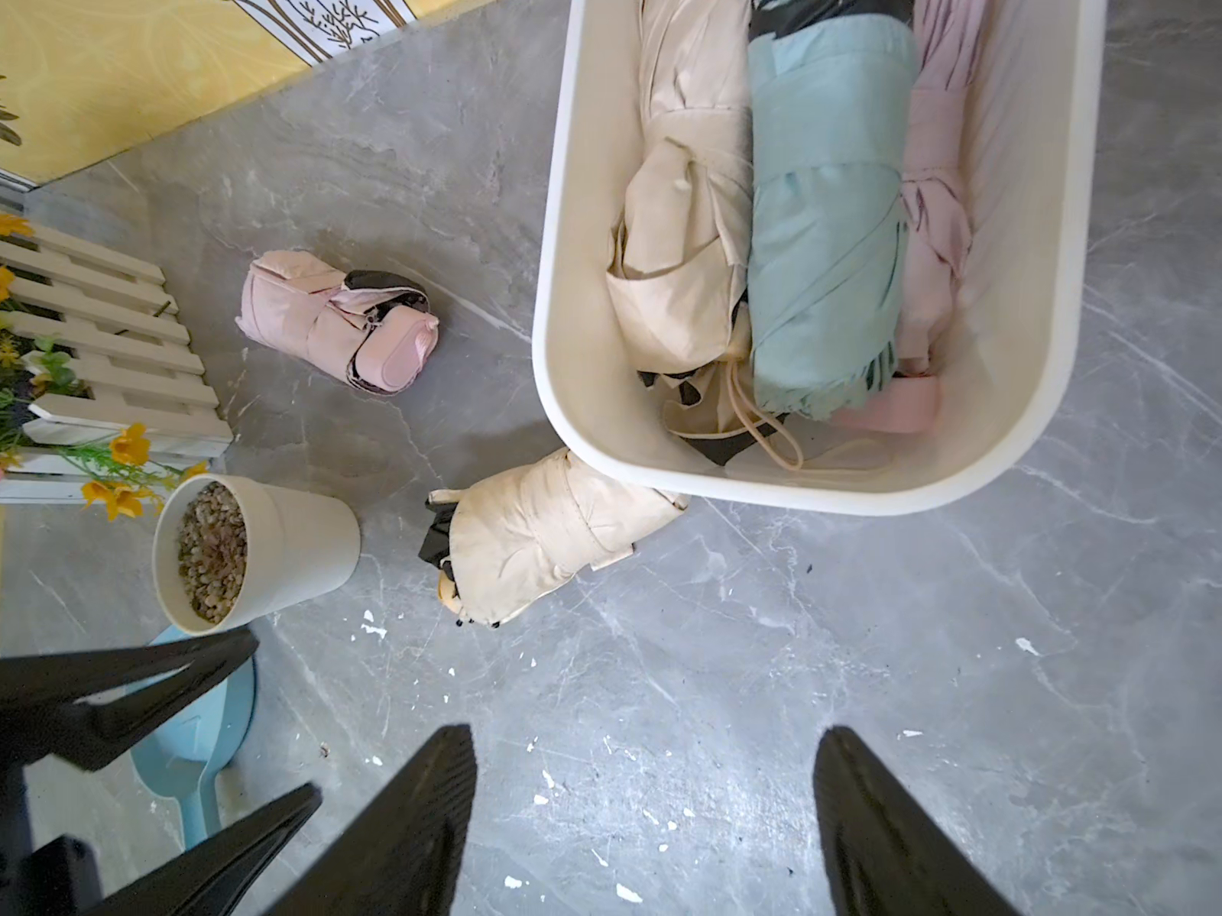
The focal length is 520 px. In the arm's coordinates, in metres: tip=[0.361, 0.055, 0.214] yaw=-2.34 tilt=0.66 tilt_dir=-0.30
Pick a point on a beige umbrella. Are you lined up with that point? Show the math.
Beige umbrella: at (682, 234)
Spot straight below the gripper: (761, 603)
Gap right in the image ≈ -0.014 m
Gap up in the image ≈ 0.145 m
Image right, in the arm's axes = (cos(yaw), sin(yaw)) = (cos(-2.34), sin(-2.34)) = (-0.696, -0.718)
Image up, in the arm's axes = (-sin(yaw), cos(yaw)) = (0.718, -0.696)
Move = gap right × image right + gap up × image up = -0.014 × (-0.696, -0.718) + 0.145 × (0.718, -0.696) = (0.114, -0.091) m
Target = tip + move = (0.361, 0.055) + (0.114, -0.091) = (0.475, -0.036) m
Distance to move = √(0.114² + (-0.091)²) = 0.146 m
Lined up (within 0.02 m)? 0.146 ≥ 0.02, so no
